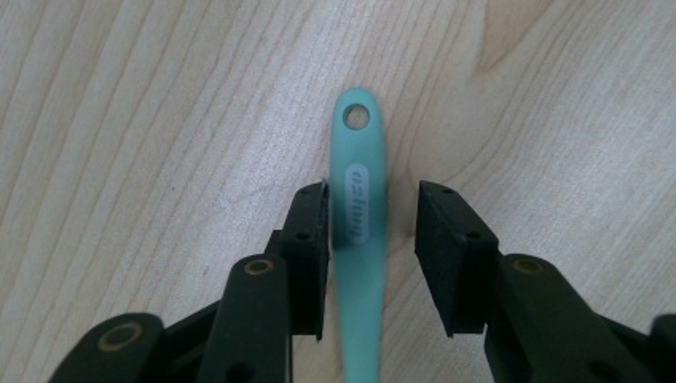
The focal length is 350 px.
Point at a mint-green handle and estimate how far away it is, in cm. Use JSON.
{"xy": [357, 177], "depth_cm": 8.8}
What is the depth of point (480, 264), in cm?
6.8
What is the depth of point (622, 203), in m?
0.106
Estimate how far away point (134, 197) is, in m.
0.113
